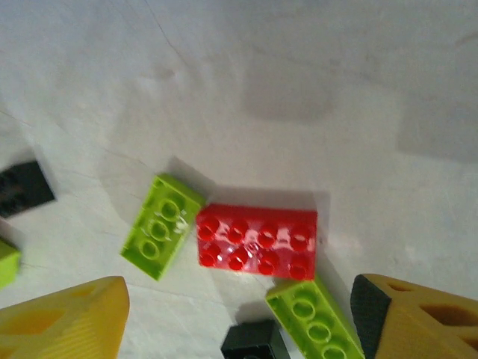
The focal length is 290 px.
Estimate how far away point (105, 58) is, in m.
0.171
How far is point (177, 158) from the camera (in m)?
0.174
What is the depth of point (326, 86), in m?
0.141
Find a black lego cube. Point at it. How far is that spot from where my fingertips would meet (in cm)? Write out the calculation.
Where the fingertips would meet: at (240, 291), depth ~ 9.3 cm
Black lego cube: at (249, 340), depth ~ 16.8 cm
Ahead = object depth - fingertip depth = 16.8 - 9.3 = 7.5 cm
Right of the fingertips ~ 0.7 cm
Down from the fingertips ~ 5.7 cm
Straight-line distance = sqrt(ahead**2 + right**2 + down**2) = sqrt(7.5**2 + 0.7**2 + 5.7**2) = 9.4 cm
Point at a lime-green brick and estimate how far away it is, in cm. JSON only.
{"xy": [172, 206], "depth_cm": 17.4}
